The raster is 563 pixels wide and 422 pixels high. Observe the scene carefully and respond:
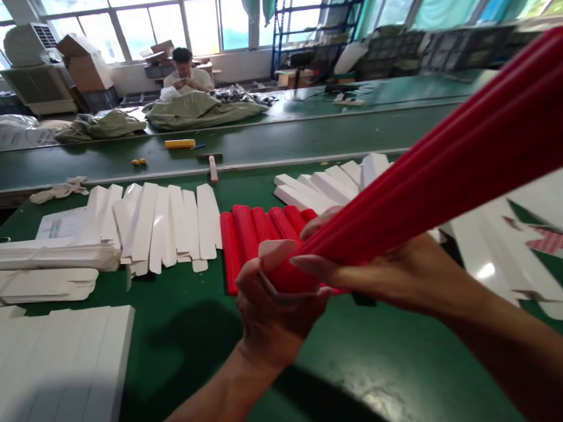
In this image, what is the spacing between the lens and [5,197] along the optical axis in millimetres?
785

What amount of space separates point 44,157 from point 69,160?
17.4 centimetres

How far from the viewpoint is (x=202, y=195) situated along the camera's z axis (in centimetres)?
81.7

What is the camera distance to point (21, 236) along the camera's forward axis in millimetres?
607

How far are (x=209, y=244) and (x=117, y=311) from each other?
0.29m

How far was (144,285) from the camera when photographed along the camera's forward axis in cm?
55.5

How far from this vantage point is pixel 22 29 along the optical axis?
2.52 meters

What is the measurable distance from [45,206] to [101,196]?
0.845 feet

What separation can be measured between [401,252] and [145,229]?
22.95 inches

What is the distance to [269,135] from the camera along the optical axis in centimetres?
156.1

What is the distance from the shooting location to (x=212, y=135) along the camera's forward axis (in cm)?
141.9

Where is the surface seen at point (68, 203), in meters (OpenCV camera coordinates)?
(-0.845, -0.026, 0.756)

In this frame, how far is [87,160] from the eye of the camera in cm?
119.7

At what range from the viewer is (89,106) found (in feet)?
13.27

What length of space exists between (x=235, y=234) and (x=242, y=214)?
0.302ft

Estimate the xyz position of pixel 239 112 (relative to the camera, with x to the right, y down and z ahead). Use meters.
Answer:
(-0.287, -0.937, 1.615)

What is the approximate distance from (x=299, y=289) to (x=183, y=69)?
2.62m

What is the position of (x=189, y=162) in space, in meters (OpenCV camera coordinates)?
(-0.490, -0.345, 1.187)
